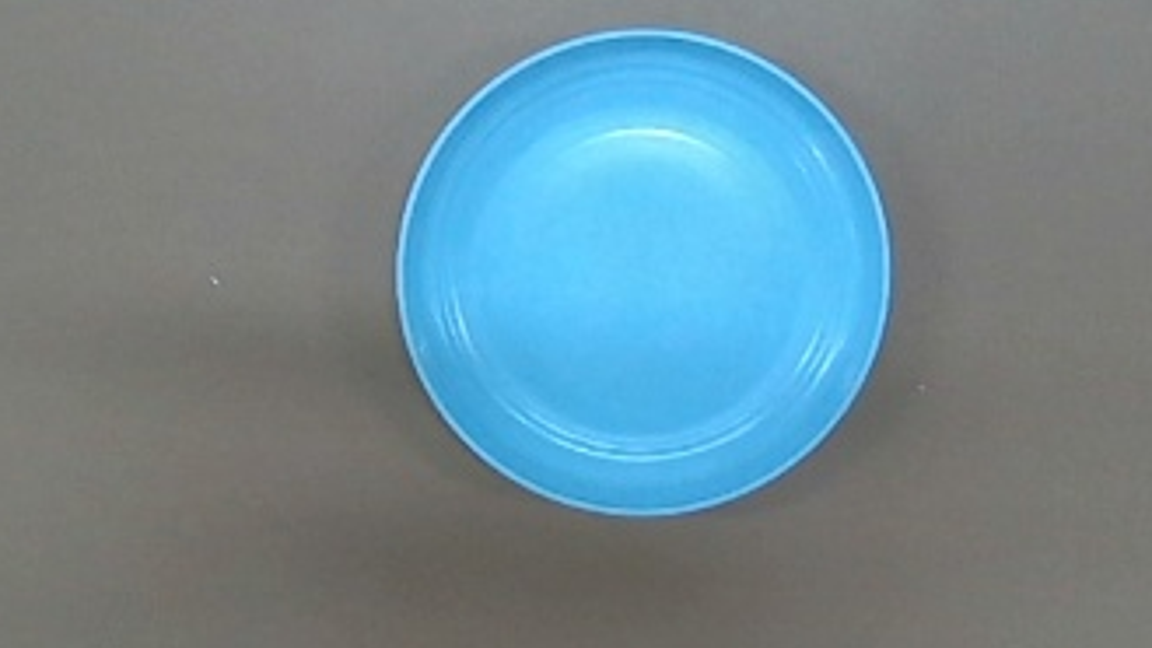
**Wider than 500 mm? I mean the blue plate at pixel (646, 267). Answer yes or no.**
no

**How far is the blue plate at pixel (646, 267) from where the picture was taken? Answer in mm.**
561 mm

